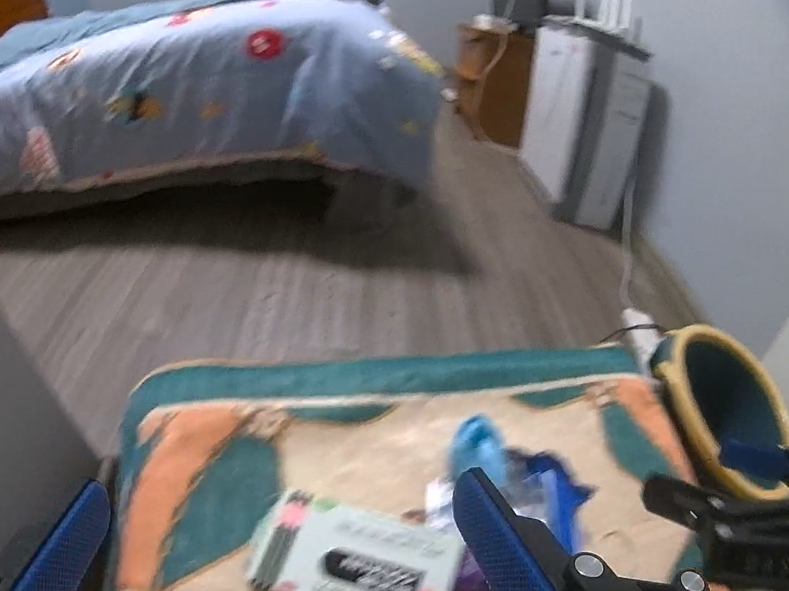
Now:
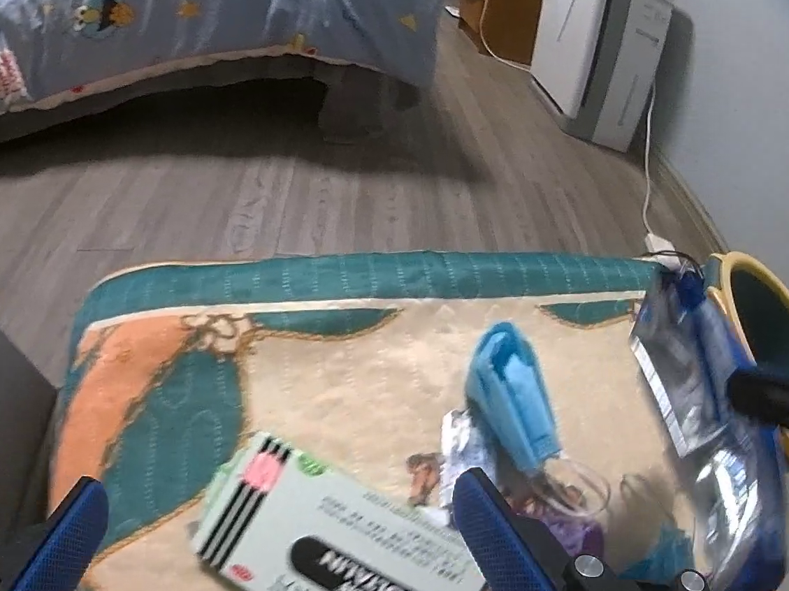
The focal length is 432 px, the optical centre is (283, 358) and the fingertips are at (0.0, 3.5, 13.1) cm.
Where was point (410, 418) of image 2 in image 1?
[406, 484]
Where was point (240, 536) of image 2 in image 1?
[282, 561]
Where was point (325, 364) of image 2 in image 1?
[342, 445]
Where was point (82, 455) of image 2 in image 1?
[153, 512]
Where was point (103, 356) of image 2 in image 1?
[167, 436]
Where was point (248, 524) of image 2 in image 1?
[287, 552]
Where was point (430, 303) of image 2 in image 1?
[421, 398]
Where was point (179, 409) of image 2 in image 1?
[232, 478]
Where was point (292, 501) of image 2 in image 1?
[317, 528]
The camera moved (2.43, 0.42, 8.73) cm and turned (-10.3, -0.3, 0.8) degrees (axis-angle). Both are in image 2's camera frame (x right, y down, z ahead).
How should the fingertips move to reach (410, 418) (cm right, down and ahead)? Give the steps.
Match in image 1: (406, 484)
Lens distortion: too large to triangulate
Depth ≈ 23.9 cm
Right of the camera ≈ 7.3 cm
Down from the camera ≈ 3.5 cm
Offset = (right, down, depth) - fingertips = (7.3, 3.5, 23.9) - (0.0, 3.5, 13.1) = (7.3, 0.0, 10.8) cm
Between the fingers? no
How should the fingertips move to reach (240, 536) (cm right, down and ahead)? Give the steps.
Match in image 1: (282, 561)
Lens distortion: too large to triangulate
Depth ≈ 19.0 cm
Right of the camera ≈ -2.1 cm
Down from the camera ≈ 8.4 cm
Offset = (right, down, depth) - fingertips = (-2.1, 8.4, 19.0) - (0.0, 3.5, 13.1) = (-2.1, 4.9, 5.9) cm
Between the fingers? no
